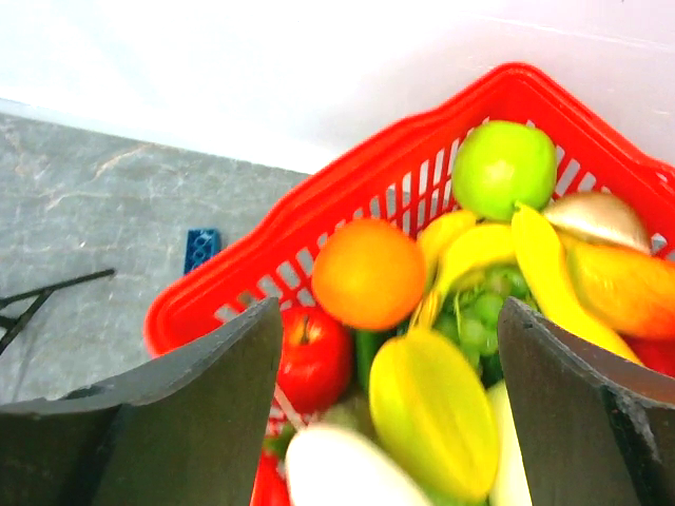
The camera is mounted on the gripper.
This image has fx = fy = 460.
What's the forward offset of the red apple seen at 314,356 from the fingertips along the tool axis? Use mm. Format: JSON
{"result_mm": 62}
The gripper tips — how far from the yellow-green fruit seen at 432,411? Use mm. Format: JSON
{"result_mm": 119}
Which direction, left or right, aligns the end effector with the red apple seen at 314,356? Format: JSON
{"result": "left"}
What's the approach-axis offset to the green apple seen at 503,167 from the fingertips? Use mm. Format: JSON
{"result_mm": 167}
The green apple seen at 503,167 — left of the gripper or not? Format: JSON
{"result": false}
